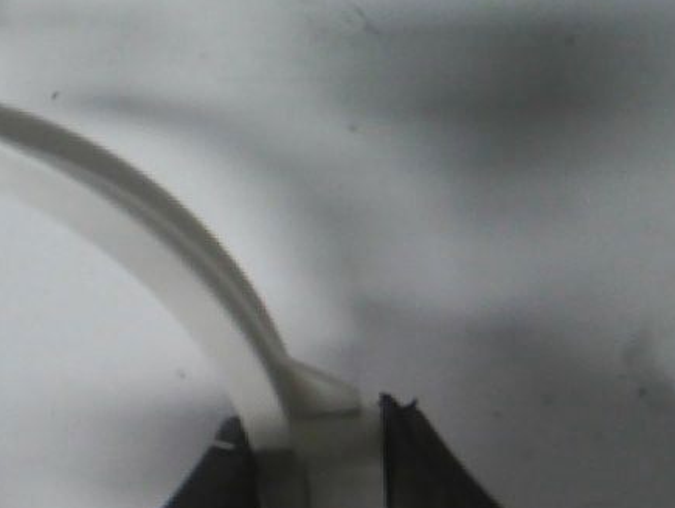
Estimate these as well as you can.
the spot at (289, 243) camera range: 15.4 centimetres
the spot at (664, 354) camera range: 15.0 centimetres
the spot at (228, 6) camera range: 14.9 centimetres
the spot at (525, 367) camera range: 15.3 centimetres
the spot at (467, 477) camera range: 9.2 centimetres
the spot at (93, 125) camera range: 15.5 centimetres
